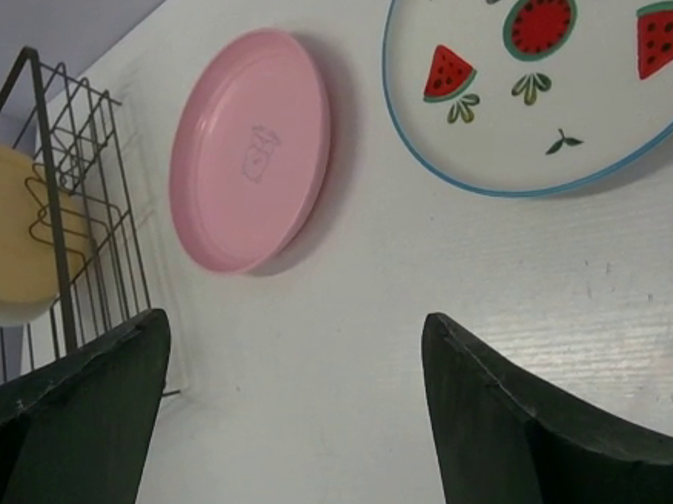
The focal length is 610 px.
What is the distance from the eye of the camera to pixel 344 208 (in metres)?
0.424

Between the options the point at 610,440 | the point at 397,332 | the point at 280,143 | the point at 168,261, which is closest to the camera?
the point at 610,440

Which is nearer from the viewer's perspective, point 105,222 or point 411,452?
point 411,452

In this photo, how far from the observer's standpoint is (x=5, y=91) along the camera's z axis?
25.97 inches

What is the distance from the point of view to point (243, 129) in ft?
1.675

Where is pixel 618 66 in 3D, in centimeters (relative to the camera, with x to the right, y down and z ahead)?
(13.7, -9.0, 29.6)

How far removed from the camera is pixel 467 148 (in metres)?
0.346

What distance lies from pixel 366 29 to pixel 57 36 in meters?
0.475

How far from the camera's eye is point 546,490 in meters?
0.069

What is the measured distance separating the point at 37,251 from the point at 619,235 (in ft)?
1.819

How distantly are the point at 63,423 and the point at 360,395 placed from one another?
0.319 m

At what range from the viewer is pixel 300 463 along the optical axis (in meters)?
0.424

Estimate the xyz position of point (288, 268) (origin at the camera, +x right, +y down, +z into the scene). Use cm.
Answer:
(-3.7, 1.2, 45.8)

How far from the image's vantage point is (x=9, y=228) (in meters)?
0.605

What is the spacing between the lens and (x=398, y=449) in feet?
1.206

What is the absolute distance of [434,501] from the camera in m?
0.347

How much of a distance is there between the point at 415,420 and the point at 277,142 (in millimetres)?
240

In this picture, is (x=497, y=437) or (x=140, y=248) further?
(x=140, y=248)

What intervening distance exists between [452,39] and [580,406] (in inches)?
12.37

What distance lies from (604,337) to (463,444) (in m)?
0.214

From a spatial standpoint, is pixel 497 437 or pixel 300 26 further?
pixel 300 26

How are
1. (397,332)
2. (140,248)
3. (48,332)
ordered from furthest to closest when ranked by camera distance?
(48,332)
(140,248)
(397,332)

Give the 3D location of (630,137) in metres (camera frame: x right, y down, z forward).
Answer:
(0.139, -0.054, 0.287)
